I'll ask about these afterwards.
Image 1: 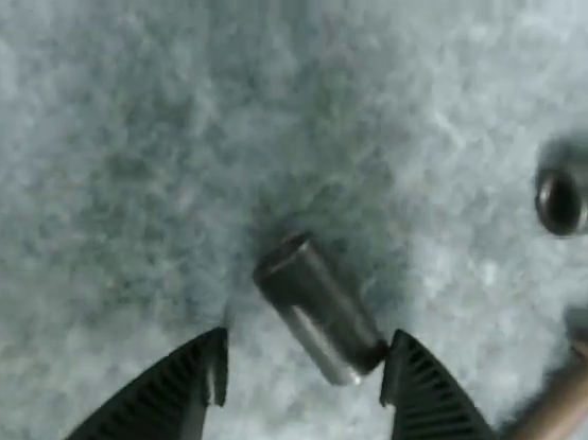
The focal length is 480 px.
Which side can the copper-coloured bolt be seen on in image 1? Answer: Right.
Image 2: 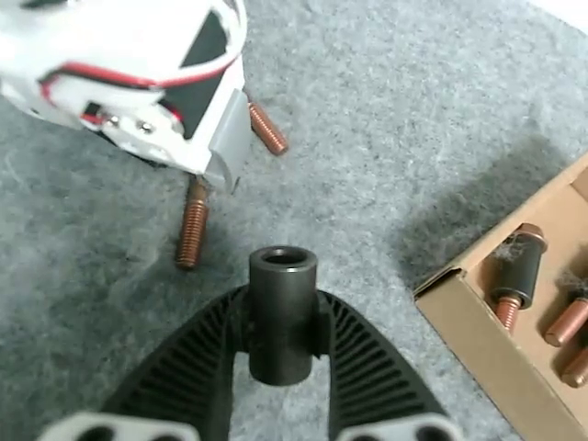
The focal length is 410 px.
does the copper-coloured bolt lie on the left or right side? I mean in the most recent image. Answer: Left.
